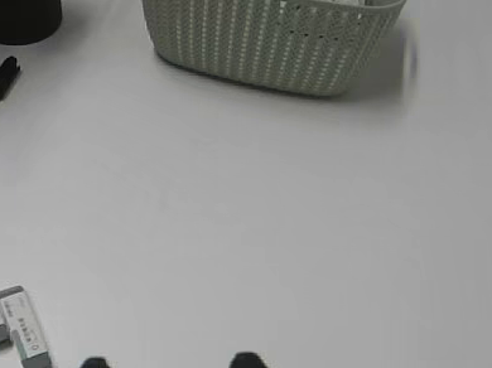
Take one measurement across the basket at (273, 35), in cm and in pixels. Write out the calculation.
Physical span ≈ 17.4 cm
Edge pixels: (154, 47), (377, 47)
Apparent span = 377 - 154 = 223 px
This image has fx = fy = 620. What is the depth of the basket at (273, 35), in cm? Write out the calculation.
Distance = focal length × physical span / apparent span = 620 × 17.4 / 223 = 48.4 cm
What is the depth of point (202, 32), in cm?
47.3
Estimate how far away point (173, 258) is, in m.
0.407
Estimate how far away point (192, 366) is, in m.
0.365
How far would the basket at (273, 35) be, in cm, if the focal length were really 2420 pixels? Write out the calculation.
Distance = focal length × physical span / apparent span = 2420 × 17.4 / 223 = 188.8 cm
